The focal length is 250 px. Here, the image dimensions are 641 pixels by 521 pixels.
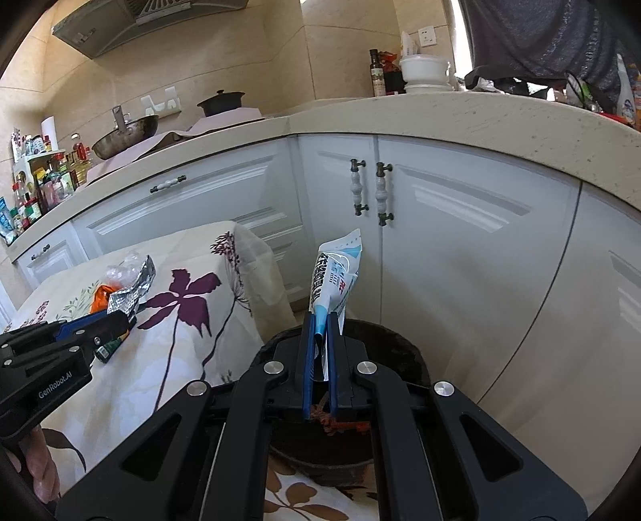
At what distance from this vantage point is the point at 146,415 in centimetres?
12.4

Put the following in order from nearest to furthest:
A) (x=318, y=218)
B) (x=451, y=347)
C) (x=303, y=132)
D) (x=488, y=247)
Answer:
(x=488, y=247) → (x=451, y=347) → (x=303, y=132) → (x=318, y=218)

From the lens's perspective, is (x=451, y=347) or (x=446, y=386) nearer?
(x=446, y=386)

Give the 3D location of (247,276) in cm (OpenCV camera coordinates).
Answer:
(-14.6, 3.5, 47.1)

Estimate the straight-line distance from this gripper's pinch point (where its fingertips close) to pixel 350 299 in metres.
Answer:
0.66

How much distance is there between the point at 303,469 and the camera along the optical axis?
0.707 feet

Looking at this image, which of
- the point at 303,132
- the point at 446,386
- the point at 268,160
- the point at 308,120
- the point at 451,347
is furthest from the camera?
the point at 268,160

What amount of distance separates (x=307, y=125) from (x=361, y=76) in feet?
1.41

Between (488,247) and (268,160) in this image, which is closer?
(488,247)

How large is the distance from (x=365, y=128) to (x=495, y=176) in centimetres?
23.5

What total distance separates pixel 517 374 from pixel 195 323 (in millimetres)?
425

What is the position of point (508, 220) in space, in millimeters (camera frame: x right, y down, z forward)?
(217, -45, 224)

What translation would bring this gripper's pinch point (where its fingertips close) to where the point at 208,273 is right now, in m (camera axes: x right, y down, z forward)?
(-0.142, -0.018, 0.157)

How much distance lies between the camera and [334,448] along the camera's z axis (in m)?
0.30

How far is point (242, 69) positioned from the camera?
0.93 m

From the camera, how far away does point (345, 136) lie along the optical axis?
46.8 centimetres

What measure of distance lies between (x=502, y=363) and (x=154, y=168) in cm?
89.6

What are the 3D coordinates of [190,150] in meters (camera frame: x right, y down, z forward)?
(-0.368, -0.305, 0.577)

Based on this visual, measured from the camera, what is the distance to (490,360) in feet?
0.97

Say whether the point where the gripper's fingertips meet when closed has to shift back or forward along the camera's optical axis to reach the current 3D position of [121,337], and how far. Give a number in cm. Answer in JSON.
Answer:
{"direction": "forward", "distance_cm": 6.3}

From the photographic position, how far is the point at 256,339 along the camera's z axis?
15.36 inches

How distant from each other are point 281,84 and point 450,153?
1025 millimetres

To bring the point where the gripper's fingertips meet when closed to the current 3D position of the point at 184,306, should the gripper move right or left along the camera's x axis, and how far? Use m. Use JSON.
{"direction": "left", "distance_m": 0.148}

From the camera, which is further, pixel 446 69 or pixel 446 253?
pixel 446 69

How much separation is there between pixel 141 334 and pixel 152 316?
27 millimetres

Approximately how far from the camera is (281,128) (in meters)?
0.66

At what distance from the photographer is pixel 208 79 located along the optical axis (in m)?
0.89
